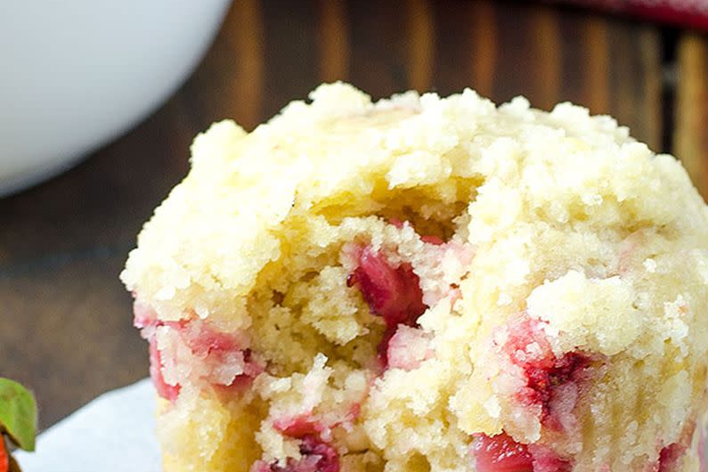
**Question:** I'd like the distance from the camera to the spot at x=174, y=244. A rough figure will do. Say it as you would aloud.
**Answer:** Thirty-four centimetres

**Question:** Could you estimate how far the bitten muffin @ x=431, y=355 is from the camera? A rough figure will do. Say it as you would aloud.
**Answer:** Thirty-four centimetres

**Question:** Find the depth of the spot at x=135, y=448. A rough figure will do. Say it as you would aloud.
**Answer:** Thirty-six centimetres

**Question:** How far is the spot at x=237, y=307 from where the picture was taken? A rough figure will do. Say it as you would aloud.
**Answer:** Thirty-four centimetres

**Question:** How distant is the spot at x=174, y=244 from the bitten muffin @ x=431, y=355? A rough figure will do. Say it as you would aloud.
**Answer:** Three centimetres

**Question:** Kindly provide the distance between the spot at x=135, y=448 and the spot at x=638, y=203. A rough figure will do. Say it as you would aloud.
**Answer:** Eight centimetres

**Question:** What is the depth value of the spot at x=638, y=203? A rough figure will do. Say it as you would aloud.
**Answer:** Thirty-four centimetres

